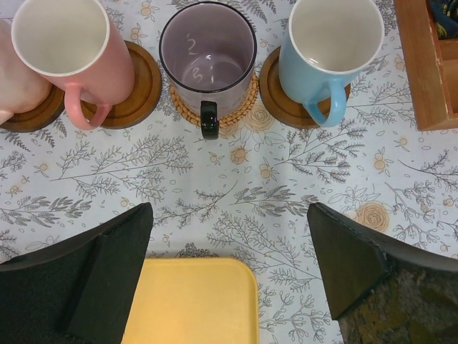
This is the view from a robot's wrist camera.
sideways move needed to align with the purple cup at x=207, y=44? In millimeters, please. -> Maybe 26 millimeters to the left.
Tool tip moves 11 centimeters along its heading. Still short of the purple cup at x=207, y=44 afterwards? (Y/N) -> Y
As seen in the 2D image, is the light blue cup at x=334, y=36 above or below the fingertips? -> The light blue cup at x=334, y=36 appears above the fingertips in the 2D image.
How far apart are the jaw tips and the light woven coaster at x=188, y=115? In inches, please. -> It measures 8.3 inches.
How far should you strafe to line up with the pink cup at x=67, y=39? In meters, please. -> It comes to 0.167 meters to the left.
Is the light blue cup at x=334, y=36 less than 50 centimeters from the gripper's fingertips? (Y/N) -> Y
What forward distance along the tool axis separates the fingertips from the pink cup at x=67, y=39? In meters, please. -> Approximately 0.204 meters.
